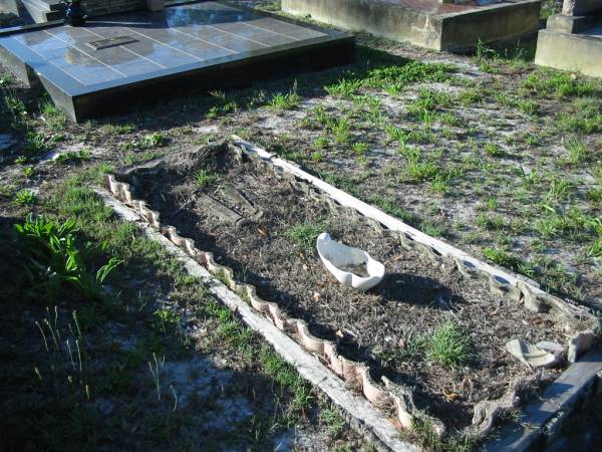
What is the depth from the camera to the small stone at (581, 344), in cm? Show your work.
Edges: (567, 359), (595, 334)
True size parallel to the image plane ≈ 20.0 cm
Size in pixels = √((595 − 567)² + (359 − 334)²) = 38 px
Focal length ≈ 660 px
Distance = focal length × true size / size in pixels = 660 × 20.0 / 38 = 347.4 cm
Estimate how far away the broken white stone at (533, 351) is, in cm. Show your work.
Edges: (504, 346), (557, 362)
True size parallel to the image plane ≈ 29.1 cm
Size in pixels = √((557 − 504)² + (362 − 346)²) = 55 px
Distance = focal length × true size / size in pixels = 660 × 29.1 / 55 = 349.2 cm
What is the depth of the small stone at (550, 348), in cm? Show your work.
Edges: (537, 342), (565, 352)
True size parallel to the image plane ≈ 15.8 cm
Size in pixels = √((565 − 537)² + (352 − 342)²) = 30 px
Distance = focal length × true size / size in pixels = 660 × 15.8 / 30 = 347.6 cm
